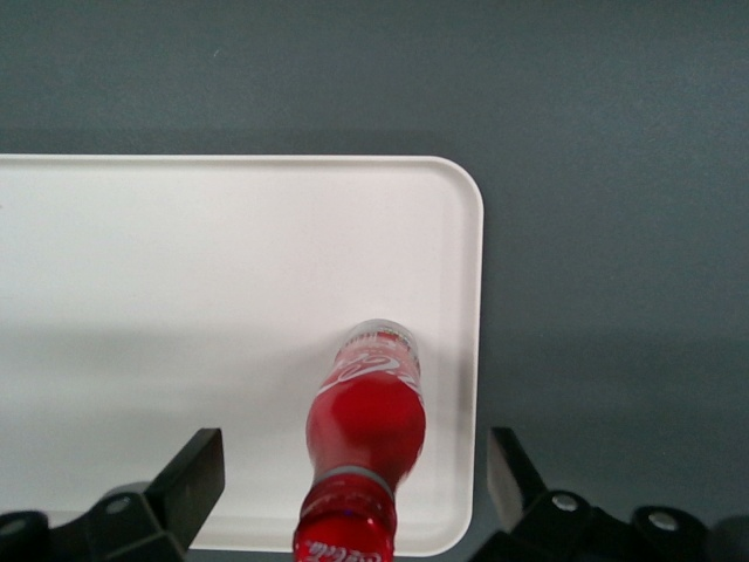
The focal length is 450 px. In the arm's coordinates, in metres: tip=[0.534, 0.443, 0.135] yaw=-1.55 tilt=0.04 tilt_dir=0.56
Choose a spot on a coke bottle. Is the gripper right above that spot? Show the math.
Coke bottle: pixel (365, 452)
Going straight down, the gripper lands at: (356, 412)
Offset right in the picture ~ 0.004 m
Offset up in the picture ~ -0.010 m
Picture right, in the arm's axes = (cos(yaw), sin(yaw)) = (cos(-1.55), sin(-1.55)) = (0.021, -1.000)
Picture up, in the arm's axes = (-sin(yaw), cos(yaw)) = (1.000, 0.021)
Move = offset right * picture right + offset up * picture up = 0.004 * (0.021, -1.000) + (-0.010) * (1.000, 0.021) = (-0.010, -0.004) m
Target = tip + move = (0.534, 0.443) + (-0.010, -0.004) = (0.524, 0.439) m
Length of the move = sqrt((-0.010)**2 + (-0.004)**2) = 0.011 m
Lined up (within 0.02 m)? 0.011 < 0.02, so yes
